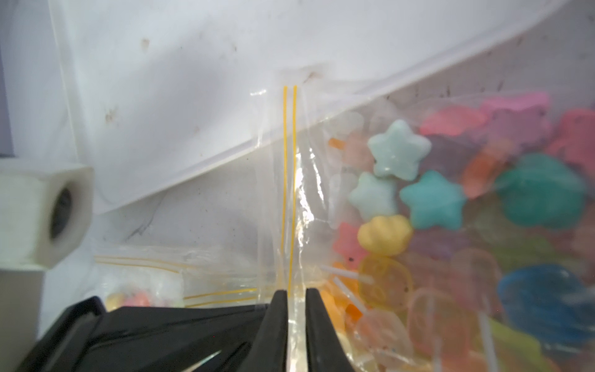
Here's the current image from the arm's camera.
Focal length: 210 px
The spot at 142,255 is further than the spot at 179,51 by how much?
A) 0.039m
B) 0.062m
A

